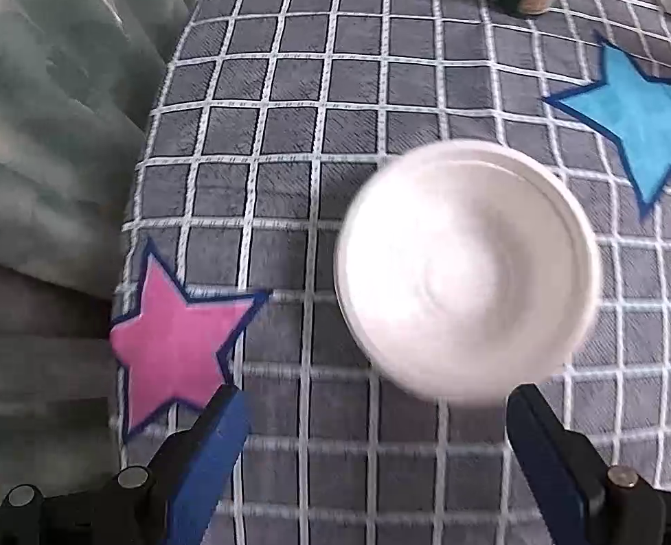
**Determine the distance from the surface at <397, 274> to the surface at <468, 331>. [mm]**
53

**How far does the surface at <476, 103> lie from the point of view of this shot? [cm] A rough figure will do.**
26

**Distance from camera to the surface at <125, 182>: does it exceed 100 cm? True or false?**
False

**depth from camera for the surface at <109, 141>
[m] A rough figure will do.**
0.45

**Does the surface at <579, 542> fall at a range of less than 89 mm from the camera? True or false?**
True

